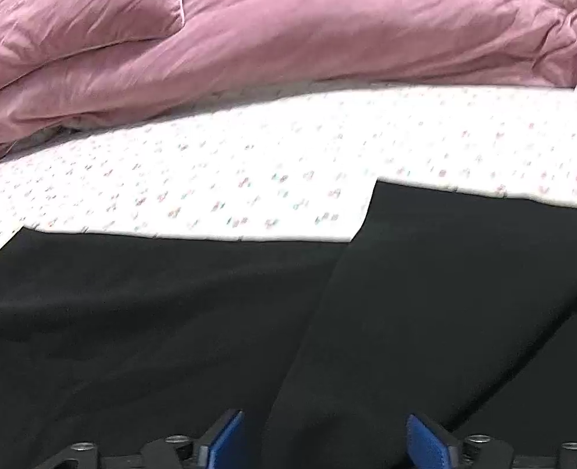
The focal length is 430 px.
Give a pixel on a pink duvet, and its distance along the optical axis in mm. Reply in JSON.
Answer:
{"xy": [313, 34], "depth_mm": 635}

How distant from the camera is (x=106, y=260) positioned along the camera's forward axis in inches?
14.28

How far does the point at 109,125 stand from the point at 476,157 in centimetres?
62.7

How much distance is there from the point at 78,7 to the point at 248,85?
35.3cm

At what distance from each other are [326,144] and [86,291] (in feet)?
1.03

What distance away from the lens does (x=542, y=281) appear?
0.23 metres

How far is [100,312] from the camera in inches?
12.27

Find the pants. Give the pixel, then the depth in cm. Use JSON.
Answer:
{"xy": [150, 325], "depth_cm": 29.3}

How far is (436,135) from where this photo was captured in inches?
19.39

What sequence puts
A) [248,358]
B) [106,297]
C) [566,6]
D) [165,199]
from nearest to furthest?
[248,358] < [106,297] < [165,199] < [566,6]

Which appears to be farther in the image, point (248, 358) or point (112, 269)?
point (112, 269)

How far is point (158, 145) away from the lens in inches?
23.69

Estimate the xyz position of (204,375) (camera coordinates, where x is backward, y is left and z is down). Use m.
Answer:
(-0.250, 0.053, 0.085)

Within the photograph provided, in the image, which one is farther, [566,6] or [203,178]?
[566,6]

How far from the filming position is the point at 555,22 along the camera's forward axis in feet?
2.01

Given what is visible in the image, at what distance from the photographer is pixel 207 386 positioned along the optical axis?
0.793 ft

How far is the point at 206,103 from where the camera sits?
721 millimetres

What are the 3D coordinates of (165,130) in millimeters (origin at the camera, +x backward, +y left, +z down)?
(-653, 196, -169)

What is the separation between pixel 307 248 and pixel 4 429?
27.1 centimetres
